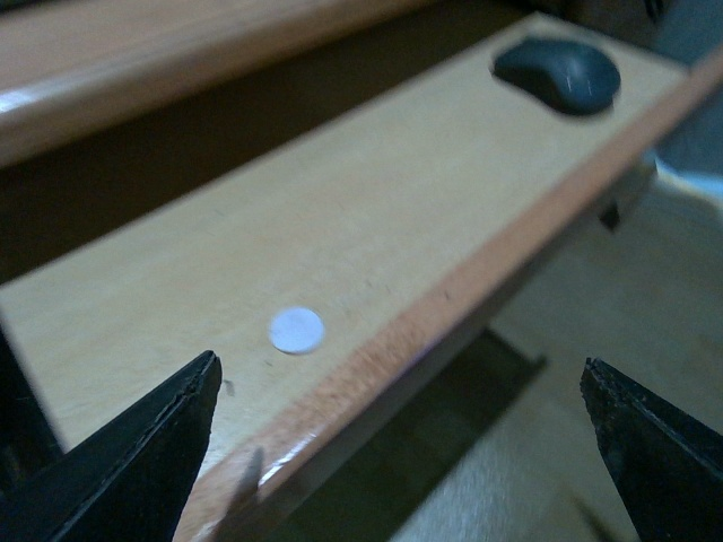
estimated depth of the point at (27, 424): 6.5 inches
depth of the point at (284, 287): 8.4 inches
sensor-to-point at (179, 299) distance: 8.1 inches
